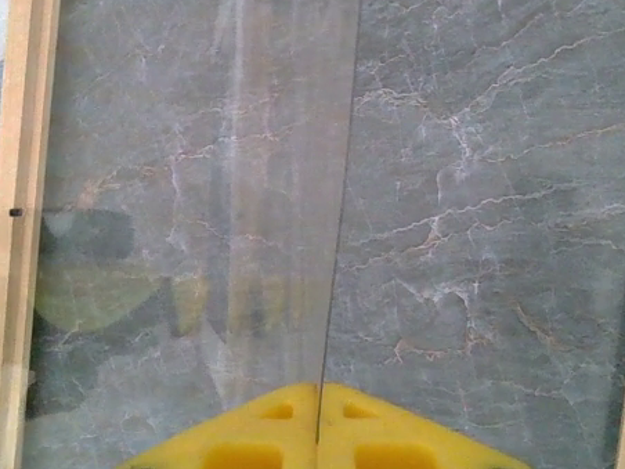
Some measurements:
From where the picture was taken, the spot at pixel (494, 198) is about 22 cm away.
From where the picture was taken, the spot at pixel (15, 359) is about 31 cm away.
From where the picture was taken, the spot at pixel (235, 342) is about 27 cm away.
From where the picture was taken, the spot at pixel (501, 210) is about 22 cm away.
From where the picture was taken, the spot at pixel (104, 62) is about 30 cm away.
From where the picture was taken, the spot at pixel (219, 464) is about 7 cm away.
